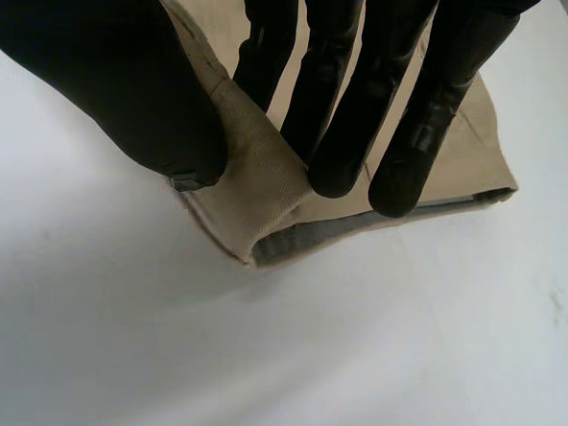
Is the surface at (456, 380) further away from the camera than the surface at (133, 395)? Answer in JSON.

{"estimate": true}

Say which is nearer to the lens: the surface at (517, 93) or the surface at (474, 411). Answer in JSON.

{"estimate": "surface at (474, 411)"}

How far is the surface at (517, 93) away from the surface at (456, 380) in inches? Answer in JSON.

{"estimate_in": 13.6}

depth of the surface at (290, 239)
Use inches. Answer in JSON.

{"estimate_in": 9.6}

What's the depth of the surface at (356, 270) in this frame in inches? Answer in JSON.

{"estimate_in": 10.3}

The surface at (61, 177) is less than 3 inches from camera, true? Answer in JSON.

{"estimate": false}

